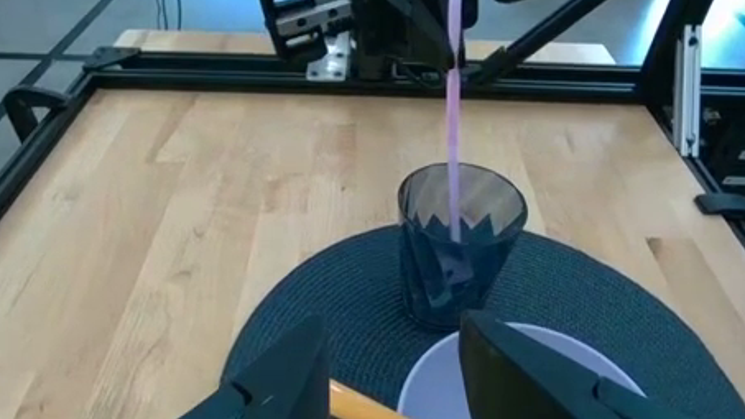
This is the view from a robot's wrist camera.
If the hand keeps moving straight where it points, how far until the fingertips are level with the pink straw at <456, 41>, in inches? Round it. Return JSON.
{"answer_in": 8}
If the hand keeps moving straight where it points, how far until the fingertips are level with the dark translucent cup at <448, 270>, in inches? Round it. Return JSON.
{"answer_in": 9}
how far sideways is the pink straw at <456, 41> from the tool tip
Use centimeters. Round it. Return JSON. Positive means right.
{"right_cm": 5}
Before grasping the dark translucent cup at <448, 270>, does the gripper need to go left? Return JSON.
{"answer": false}
